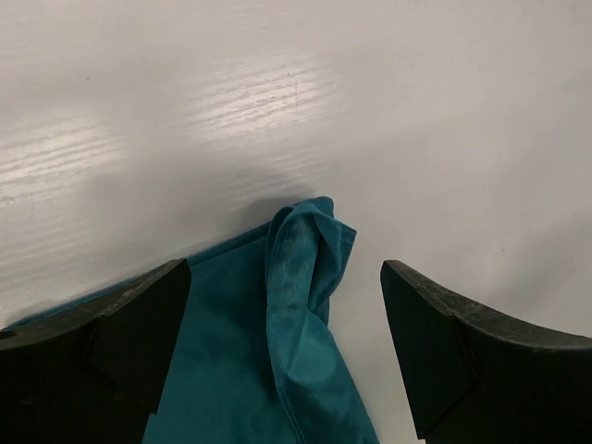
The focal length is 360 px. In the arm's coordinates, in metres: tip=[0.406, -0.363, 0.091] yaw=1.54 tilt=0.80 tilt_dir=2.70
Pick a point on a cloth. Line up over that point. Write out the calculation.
Cloth: at (260, 375)
Where the gripper would land: (241, 234)
Error right in the picture ≈ 0.010 m
Error up in the picture ≈ -0.096 m
Picture right, in the arm's axes = (cos(yaw), sin(yaw)) = (cos(1.54), sin(1.54)) = (0.031, 1.000)
Picture up, in the arm's axes = (-sin(yaw), cos(yaw)) = (-1.000, 0.031)
Move = error right × picture right + error up × picture up = 0.010 × (0.031, 1.000) + (-0.096) × (-1.000, 0.031) = (0.096, 0.007) m
Goal = tip + move = (0.406, -0.363) + (0.096, 0.007) = (0.502, -0.356) m
Distance to move = √(0.096² + 0.007²) = 0.096 m
Lined up to begin with (within 0.02 m)? 0.096 ≥ 0.02, so no
